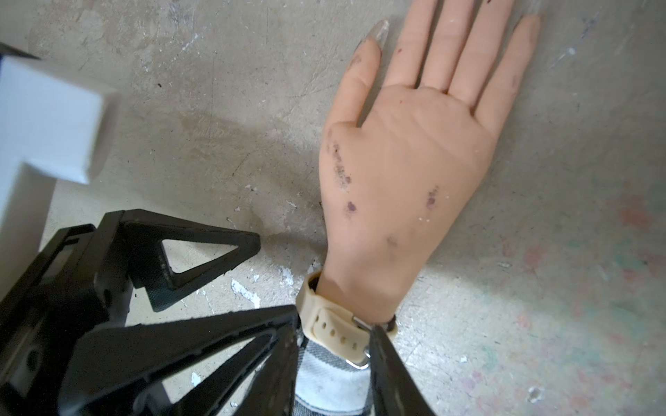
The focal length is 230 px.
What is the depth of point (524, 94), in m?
0.131
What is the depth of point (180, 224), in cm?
14.7
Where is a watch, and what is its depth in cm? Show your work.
Pixel: (331, 327)
Edge pixels: (315, 342), (348, 310)
Size in pixels = √((348 - 315)² + (342 - 310)²) = 46 px
True size ≈ 2.2 cm
Depth = focal length × true size / size in pixels = 230 × 2.2 / 46 = 11.0 cm
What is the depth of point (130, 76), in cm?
22.9
